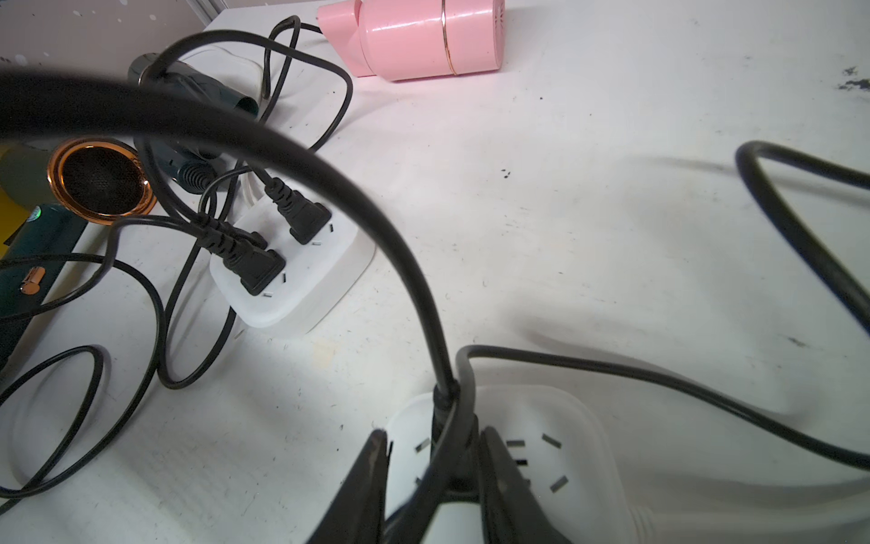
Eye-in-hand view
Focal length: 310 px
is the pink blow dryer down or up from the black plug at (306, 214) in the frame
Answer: up
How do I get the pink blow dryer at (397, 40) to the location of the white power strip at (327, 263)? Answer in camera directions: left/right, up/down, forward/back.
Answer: left by 3.5 cm, down by 17.4 cm and back by 6.6 cm
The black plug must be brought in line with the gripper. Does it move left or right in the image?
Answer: right
